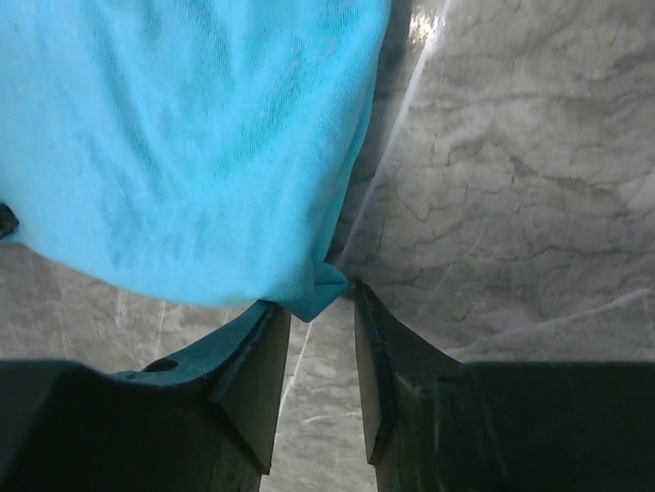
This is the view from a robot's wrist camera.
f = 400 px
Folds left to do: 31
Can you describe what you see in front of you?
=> A piece of bright blue fabric lies on a grey, marble-patterned surface, with one corner pointing towards my open gripper. The two dark jaws come in from the bottom of the view, and a small black object shows at the left edge.
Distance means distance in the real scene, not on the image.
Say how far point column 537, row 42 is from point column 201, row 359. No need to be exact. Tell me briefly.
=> ~109 mm
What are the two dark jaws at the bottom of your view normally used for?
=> They are used for gripping and holding objects.
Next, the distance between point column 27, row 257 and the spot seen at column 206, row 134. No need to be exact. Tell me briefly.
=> roughly 178 mm
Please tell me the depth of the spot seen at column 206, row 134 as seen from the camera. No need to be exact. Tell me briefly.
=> I'd say 141 mm.
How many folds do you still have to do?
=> I still have 31 folds to do.
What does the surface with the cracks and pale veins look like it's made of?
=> Grey marble or a marble-look material.
